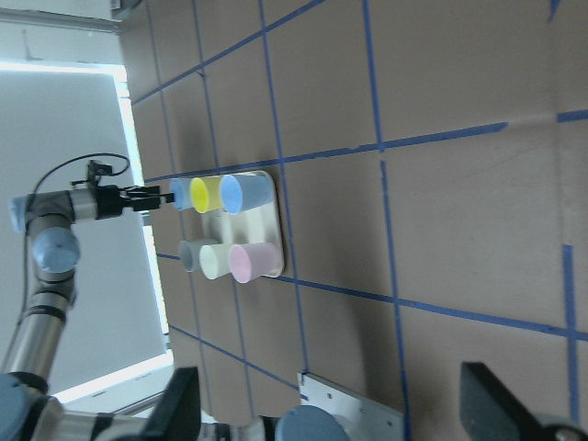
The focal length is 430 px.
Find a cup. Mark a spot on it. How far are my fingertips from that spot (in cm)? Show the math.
Where the fingertips would meet: pixel (327, 374), depth ~ 16.0 cm
Cup: pixel (252, 261), depth ~ 81.6 cm
Forward = object depth - fingertip depth = 81.6 - 16.0 = 65.6 cm
Right of the fingertips ~ -9.5 cm
Down from the fingertips ~ 2.0 cm
Distance = sqrt(forward**2 + right**2 + down**2) = sqrt(65.6**2 + (-9.5)**2 + 2.0**2) = 66.3 cm
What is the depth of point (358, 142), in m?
0.666
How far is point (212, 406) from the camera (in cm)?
126.1
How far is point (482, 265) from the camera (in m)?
0.545
